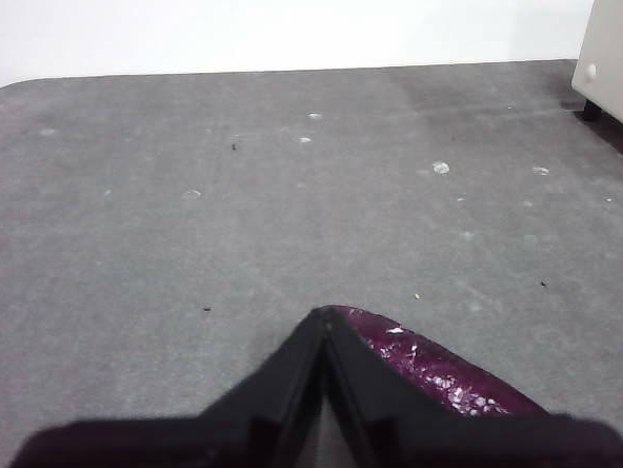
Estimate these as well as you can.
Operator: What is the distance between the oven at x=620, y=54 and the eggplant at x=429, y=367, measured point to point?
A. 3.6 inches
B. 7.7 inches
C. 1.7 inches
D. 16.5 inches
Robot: D
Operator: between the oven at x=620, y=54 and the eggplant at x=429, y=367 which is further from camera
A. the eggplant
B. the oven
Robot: B
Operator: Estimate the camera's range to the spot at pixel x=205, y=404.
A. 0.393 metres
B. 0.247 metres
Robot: B
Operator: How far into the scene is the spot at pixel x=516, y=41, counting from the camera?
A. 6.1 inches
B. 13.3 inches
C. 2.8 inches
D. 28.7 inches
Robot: D
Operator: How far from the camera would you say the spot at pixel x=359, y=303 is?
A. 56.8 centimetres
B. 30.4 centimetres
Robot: B
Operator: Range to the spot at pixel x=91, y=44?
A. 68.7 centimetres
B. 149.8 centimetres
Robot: A
